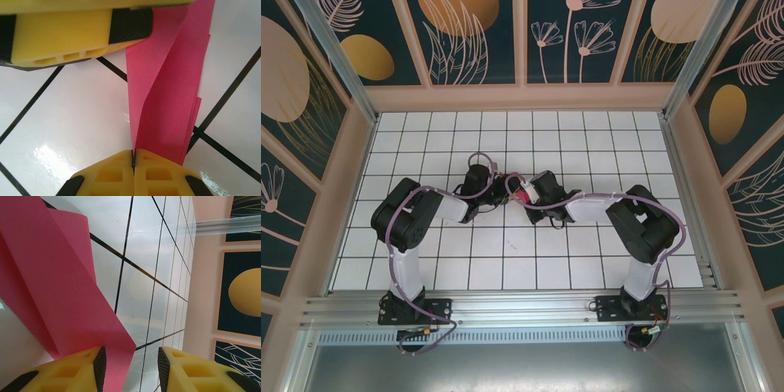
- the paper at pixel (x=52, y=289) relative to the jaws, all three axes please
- 42 mm left, 37 mm up and 8 mm forward, gripper frame.
